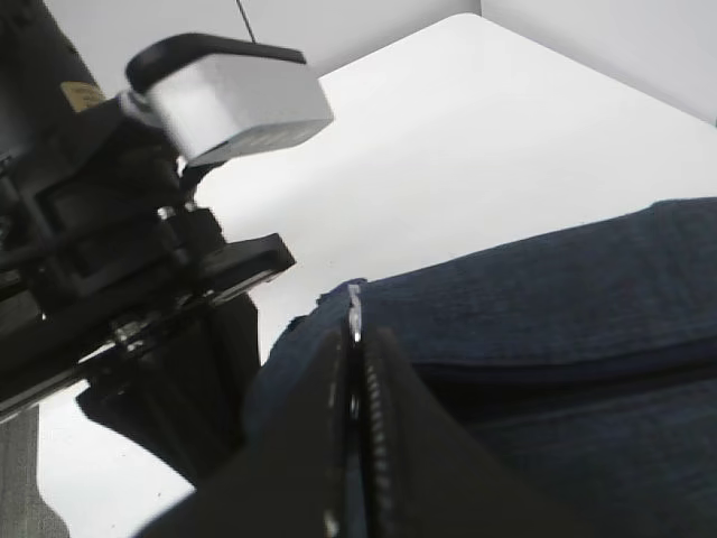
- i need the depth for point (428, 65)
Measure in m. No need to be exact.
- 0.72m.
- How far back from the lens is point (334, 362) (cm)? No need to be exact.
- 10cm.
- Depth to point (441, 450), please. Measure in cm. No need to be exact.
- 7cm.
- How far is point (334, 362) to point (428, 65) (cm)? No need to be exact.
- 68cm.
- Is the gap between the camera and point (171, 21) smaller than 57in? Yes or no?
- Yes.
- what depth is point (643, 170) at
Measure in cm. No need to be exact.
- 49cm.
